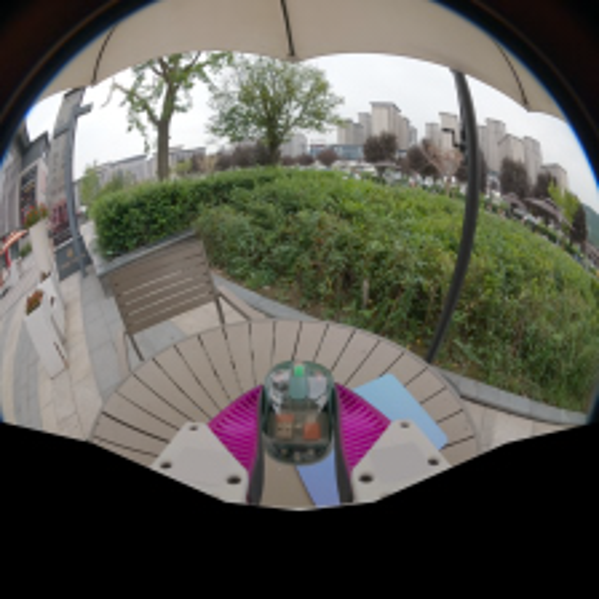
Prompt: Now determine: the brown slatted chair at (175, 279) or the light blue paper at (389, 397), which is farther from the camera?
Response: the brown slatted chair

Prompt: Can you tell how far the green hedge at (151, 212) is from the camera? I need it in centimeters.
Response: 257.0 cm

